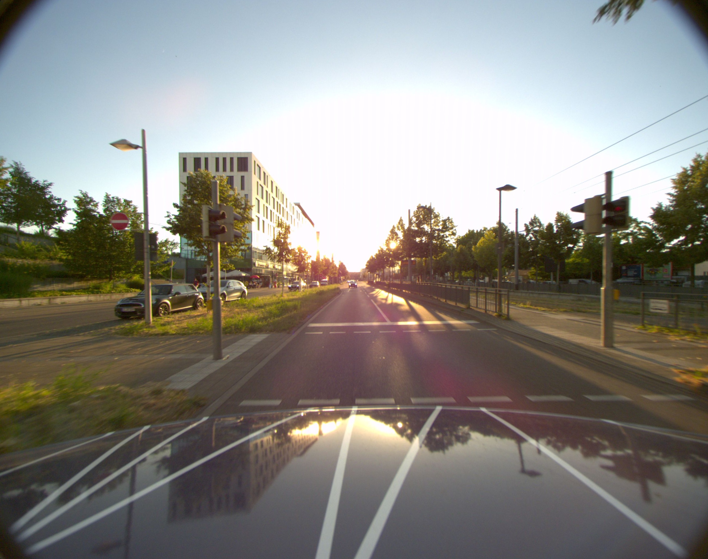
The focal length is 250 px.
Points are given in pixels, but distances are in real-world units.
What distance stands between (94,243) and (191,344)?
1836 centimetres

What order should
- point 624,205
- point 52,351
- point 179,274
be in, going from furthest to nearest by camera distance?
point 179,274 → point 52,351 → point 624,205

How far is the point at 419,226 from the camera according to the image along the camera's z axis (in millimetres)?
19746

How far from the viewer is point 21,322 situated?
32.7ft

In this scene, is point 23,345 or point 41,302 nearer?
point 23,345

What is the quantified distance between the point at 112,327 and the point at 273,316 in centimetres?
552

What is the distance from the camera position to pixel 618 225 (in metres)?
4.54

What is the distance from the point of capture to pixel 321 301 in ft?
55.8

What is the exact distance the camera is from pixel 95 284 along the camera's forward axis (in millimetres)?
19563

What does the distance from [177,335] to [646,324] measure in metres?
14.6

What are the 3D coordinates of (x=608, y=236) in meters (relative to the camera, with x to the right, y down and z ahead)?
(4.98, -0.90, 4.88)

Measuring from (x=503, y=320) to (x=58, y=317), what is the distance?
1849 cm

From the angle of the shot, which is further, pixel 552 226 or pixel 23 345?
pixel 552 226

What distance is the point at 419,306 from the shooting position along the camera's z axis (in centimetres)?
1438

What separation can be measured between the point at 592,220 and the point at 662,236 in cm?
2662

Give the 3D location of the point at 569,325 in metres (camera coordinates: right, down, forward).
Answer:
(6.82, 1.38, 7.92)

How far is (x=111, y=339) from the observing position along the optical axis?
23.9 feet

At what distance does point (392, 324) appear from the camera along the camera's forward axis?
8970 mm

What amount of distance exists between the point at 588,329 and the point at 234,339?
33.8ft

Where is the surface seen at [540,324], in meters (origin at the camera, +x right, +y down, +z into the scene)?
(6.07, 1.37, 8.13)

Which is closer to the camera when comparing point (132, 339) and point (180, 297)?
point (132, 339)

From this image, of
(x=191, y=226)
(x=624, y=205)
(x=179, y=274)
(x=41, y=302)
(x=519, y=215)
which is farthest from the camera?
(x=179, y=274)

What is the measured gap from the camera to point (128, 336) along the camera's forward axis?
7318 mm
